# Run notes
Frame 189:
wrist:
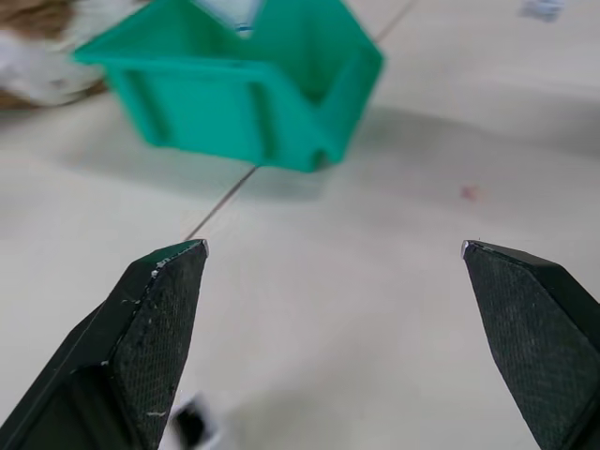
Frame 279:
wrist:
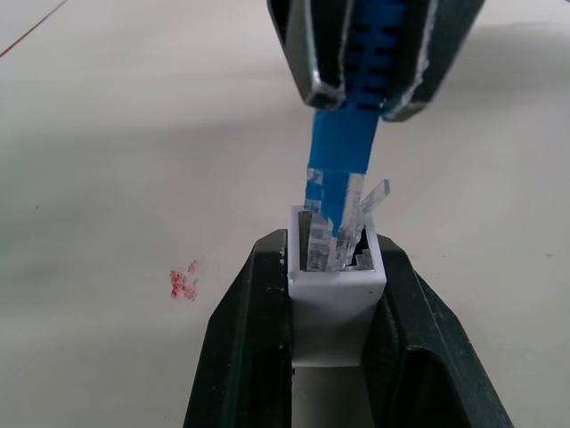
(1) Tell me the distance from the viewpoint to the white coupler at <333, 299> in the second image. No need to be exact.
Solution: about 7 cm
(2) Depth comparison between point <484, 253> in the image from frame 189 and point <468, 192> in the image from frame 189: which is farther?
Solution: point <468, 192> in the image from frame 189
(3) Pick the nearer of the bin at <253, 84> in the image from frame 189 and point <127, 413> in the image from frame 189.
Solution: point <127, 413> in the image from frame 189
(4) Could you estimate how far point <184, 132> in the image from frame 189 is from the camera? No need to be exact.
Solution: about 28 cm
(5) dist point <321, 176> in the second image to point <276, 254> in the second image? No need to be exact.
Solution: about 2 cm
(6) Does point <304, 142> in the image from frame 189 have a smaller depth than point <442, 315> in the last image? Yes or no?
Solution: no
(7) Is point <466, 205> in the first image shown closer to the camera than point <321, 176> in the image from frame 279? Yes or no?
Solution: no
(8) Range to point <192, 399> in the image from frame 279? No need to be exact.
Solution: about 6 cm
